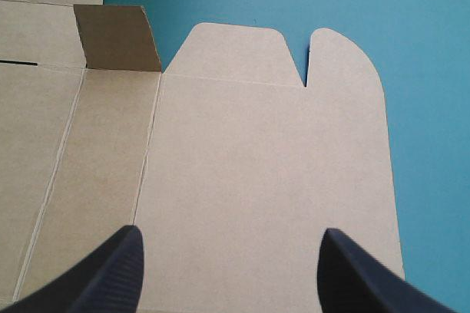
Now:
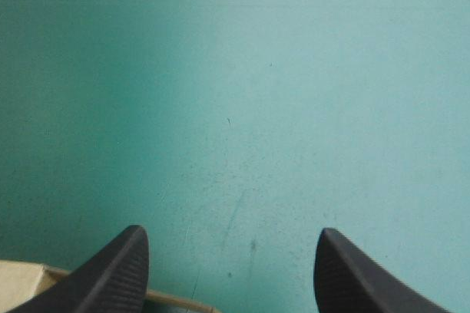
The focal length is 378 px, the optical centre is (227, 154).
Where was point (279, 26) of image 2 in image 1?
out of view
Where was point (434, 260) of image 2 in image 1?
[412, 132]
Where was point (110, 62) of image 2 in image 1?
out of view
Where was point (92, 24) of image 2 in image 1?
out of view
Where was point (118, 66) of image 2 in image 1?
out of view
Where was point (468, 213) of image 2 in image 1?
[441, 104]
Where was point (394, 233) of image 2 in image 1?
[382, 111]
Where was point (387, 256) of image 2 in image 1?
[375, 126]
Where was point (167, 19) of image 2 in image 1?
out of view
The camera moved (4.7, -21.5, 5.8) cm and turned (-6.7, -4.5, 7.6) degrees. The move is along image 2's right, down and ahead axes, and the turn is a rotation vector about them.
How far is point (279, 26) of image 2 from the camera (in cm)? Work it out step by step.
Match in image 1: out of view, so can't triangulate
Estimated depth: about 47.9 cm
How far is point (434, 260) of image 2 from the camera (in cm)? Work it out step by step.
Match in image 1: (412, 132)
Lens distortion: small
Corrected for the turn = (412, 132) rotated by (6.7, 4.5, -7.6) degrees = (446, 57)
Disparity in y = 57 - 260 = -203 px
Pixels from centre = 57 - 154 = -97 px
Depth = (focal length * move down - pixels from centre * move ahead) / disparity = (378 * (-21.5) - (-97) * 5.8) / (-203) = (-8127 - (-562.6)) / (-203) = -7564.4 / (-203) = 37.3 cm
